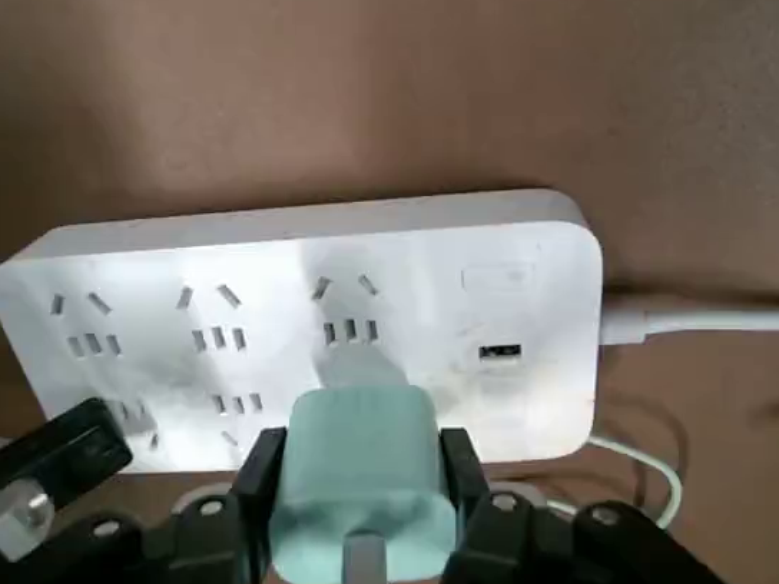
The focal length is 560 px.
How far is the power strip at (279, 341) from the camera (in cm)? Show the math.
Physical size ≈ 18.0 cm
Edges: (21, 360), (598, 319)
Size in the image = √((598 − 21)² + (360 − 319)²) = 578 px
Distance from the camera = focal length × physical size / size in the image = 560 × 18.0 / 578 = 17.4 cm
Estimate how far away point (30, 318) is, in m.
0.169
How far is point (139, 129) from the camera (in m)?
0.169
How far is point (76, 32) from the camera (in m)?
0.157
